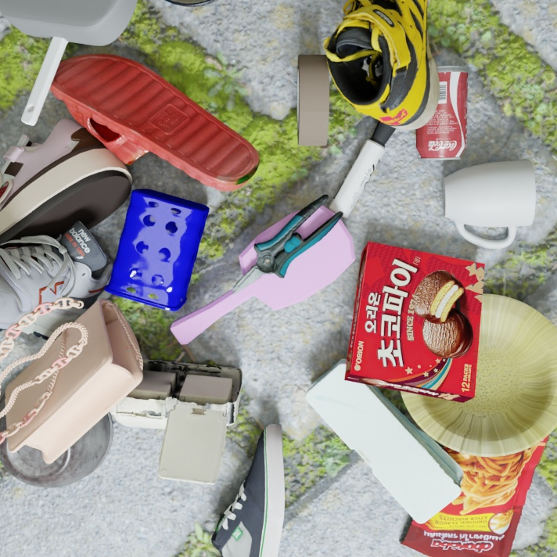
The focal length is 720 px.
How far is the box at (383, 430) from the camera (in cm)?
81.8
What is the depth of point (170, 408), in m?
0.74
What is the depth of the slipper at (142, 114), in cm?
76.8
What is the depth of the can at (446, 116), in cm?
77.7
